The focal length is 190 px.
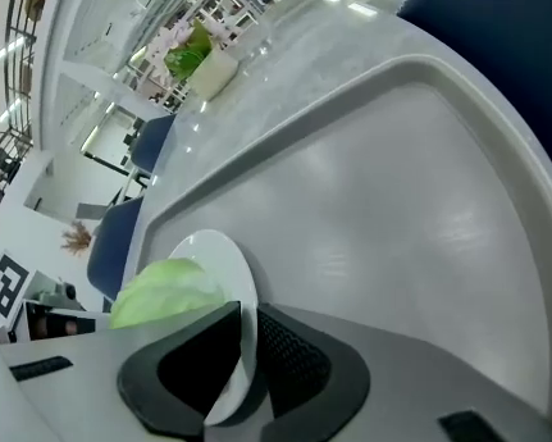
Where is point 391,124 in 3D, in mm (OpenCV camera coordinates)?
(70, -56, 101)

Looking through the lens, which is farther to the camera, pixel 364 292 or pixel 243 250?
pixel 243 250

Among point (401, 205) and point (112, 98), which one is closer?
point (401, 205)

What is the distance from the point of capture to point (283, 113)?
0.656ft

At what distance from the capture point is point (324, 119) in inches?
5.22

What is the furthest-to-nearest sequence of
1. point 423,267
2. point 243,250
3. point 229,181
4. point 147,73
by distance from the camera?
point 147,73 > point 229,181 > point 243,250 > point 423,267

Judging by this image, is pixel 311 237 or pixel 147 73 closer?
pixel 311 237

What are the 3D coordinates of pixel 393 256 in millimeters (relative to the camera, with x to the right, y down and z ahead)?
(53, 16, 82)

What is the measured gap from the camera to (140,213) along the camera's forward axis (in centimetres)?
48.4

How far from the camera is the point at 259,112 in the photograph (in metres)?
0.236

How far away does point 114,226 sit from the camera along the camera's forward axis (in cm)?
50.5

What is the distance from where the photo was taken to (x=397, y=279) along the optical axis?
77mm

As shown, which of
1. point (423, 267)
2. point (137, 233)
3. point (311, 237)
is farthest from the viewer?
point (137, 233)

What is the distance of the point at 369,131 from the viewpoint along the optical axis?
11.0cm

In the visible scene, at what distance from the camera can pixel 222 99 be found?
36.2cm

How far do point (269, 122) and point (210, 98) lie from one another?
303mm

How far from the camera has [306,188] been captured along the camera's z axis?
5.03 inches

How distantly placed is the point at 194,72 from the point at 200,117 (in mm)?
108

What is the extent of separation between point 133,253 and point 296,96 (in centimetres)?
47.4

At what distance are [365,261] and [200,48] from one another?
0.495 m

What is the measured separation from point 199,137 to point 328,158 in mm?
328

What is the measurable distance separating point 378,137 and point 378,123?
11 mm

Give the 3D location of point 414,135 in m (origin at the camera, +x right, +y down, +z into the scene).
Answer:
(0.075, -0.045, 0.089)
